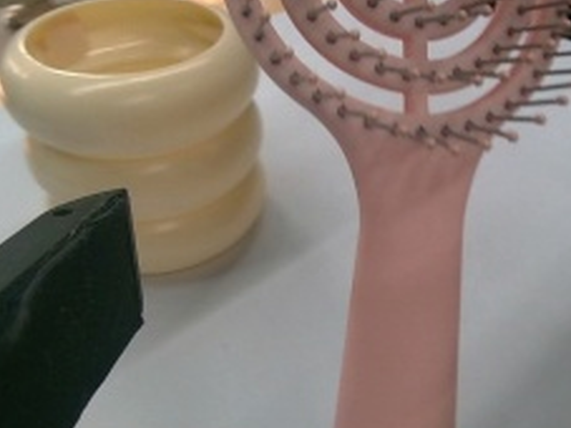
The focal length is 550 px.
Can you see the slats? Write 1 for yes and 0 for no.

0

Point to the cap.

cap not visible

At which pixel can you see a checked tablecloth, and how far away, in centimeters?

not in the image

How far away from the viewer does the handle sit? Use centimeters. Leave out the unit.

11.5

